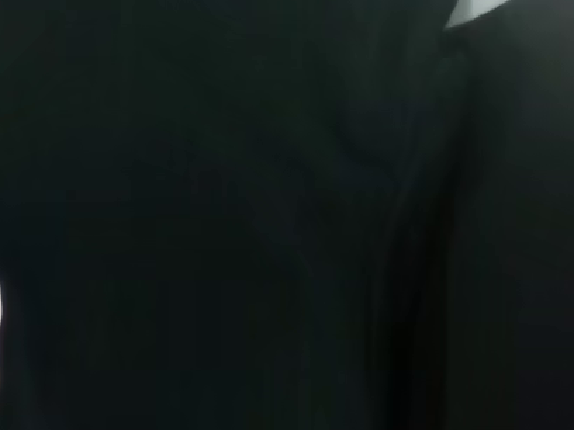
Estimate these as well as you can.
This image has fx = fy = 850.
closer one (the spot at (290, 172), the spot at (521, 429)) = The spot at (521, 429)
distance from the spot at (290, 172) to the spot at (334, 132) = 1.8 cm
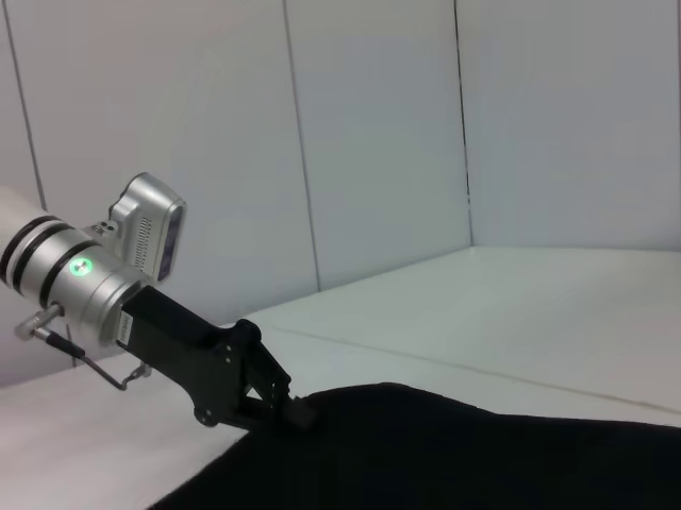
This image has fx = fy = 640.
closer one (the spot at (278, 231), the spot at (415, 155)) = The spot at (278, 231)
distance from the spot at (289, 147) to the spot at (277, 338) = 36.1 cm
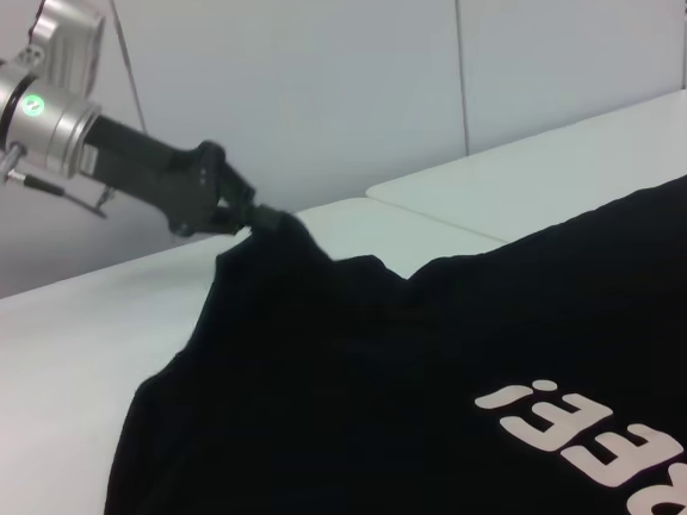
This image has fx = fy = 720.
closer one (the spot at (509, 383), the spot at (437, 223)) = The spot at (509, 383)
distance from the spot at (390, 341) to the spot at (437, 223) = 25.4 cm
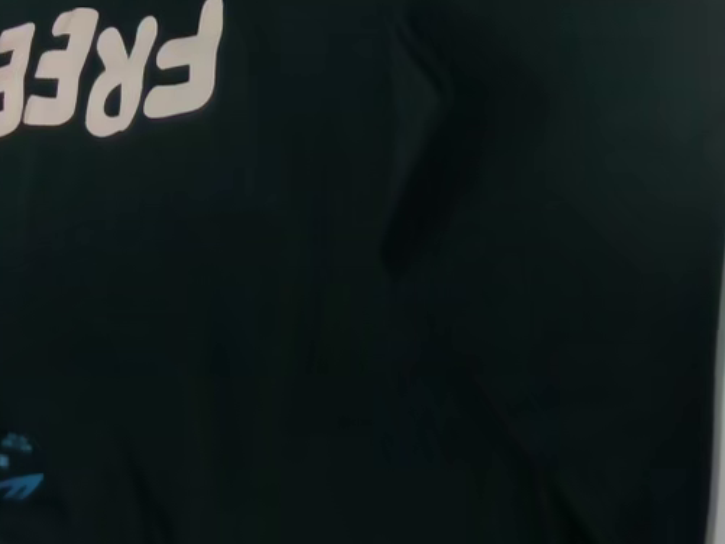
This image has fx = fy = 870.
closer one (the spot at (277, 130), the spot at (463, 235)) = The spot at (463, 235)
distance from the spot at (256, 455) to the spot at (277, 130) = 11.1 cm
